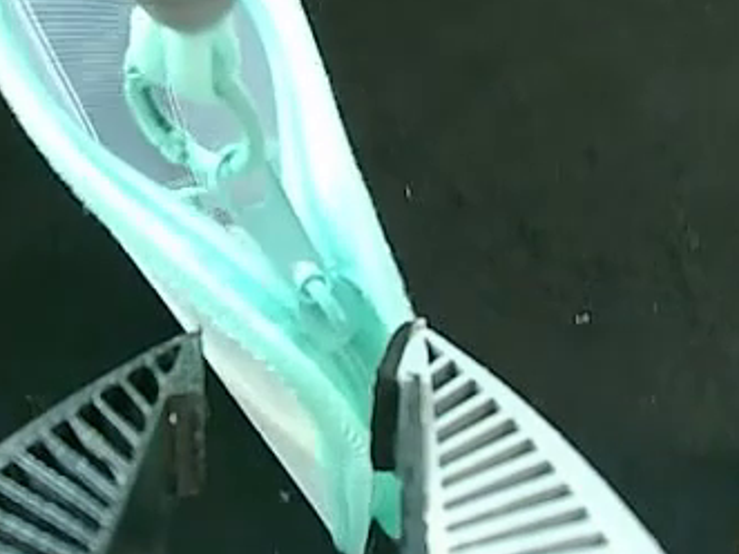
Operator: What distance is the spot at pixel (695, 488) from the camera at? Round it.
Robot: 33 centimetres
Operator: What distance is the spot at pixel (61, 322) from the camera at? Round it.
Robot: 35 centimetres
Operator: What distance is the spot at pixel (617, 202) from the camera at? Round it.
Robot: 36 centimetres
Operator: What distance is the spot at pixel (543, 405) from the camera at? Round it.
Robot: 34 centimetres
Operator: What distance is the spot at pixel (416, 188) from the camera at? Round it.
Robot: 36 centimetres
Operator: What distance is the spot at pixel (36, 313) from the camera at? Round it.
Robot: 35 centimetres
